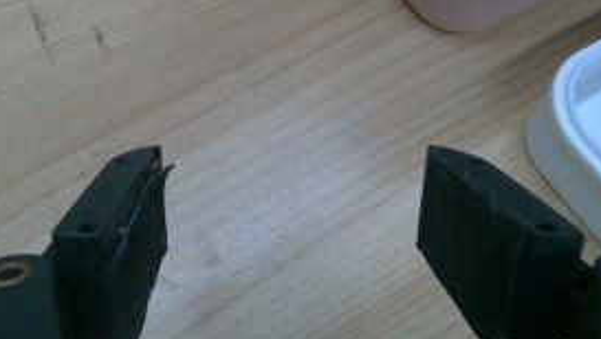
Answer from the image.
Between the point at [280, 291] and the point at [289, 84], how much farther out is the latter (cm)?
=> about 2.9 centimeters
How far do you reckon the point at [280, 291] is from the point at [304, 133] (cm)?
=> about 5.8 centimeters
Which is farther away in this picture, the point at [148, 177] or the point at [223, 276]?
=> the point at [223, 276]
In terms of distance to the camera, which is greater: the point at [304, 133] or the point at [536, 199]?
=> the point at [304, 133]
